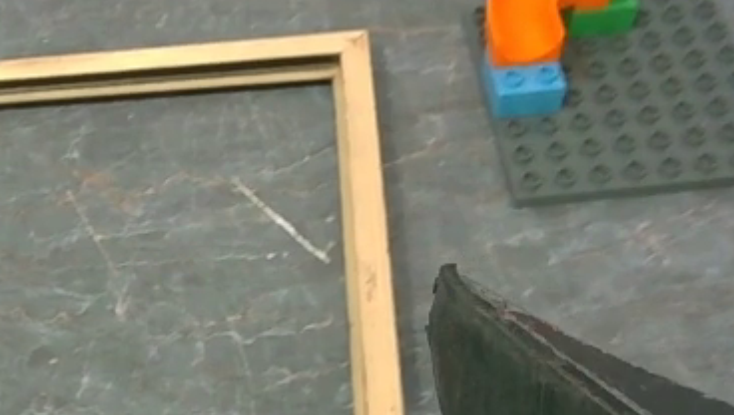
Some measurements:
- the spot at pixel column 675, row 376 camera depth (m): 0.391
- farthest of the spot at pixel column 733, row 20 and the spot at pixel column 573, row 296: spot at pixel column 733, row 20
- sensor-to-spot at pixel column 162, row 198 distance (m): 0.436
- d(the spot at pixel column 675, row 376, the spot at pixel column 216, row 252) (m): 0.206
- measured depth of the spot at pixel column 555, row 152 (m): 0.446
